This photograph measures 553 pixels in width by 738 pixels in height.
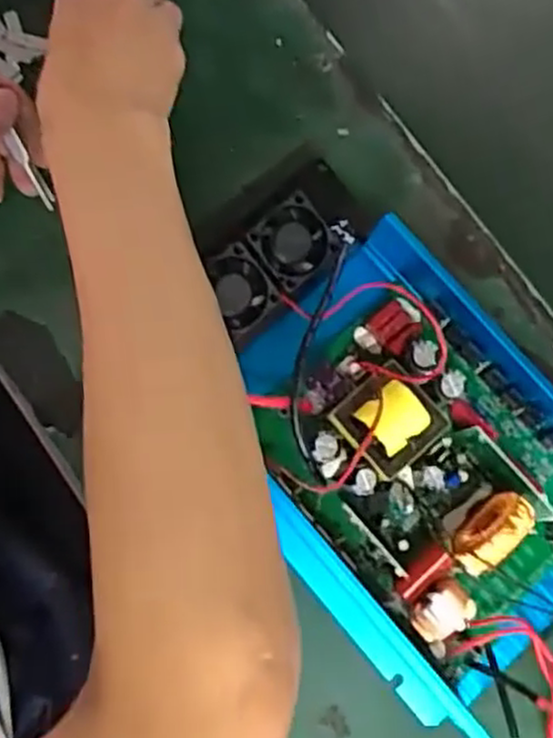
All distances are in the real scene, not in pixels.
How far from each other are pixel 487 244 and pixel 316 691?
27.0 centimetres

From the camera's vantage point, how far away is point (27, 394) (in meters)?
0.402

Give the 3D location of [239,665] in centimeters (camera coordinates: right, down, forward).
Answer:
(-1.1, 9.1, 23.0)

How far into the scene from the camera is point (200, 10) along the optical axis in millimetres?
467

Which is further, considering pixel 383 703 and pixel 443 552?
pixel 383 703

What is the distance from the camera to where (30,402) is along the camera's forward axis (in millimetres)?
400

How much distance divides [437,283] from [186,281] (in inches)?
6.16

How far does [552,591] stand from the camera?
39.7cm

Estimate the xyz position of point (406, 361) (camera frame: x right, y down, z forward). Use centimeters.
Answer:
(6.8, -0.4, 38.6)

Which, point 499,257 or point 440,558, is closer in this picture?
point 440,558

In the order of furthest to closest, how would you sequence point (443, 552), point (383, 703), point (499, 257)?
1. point (499, 257)
2. point (383, 703)
3. point (443, 552)

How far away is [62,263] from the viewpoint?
40.4cm

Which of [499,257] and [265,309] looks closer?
[265,309]

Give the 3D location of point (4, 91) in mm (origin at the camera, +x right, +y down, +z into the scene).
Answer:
(-137, -139, 355)

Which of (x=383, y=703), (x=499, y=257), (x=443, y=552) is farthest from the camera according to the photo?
(x=499, y=257)

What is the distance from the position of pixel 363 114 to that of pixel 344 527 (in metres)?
0.252

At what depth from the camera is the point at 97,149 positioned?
317 mm

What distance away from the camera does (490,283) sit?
436mm

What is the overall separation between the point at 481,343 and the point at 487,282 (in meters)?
0.055

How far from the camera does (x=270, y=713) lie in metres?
0.236

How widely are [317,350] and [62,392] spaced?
0.144 m

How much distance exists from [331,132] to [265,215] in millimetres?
103

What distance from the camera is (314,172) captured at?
407 millimetres
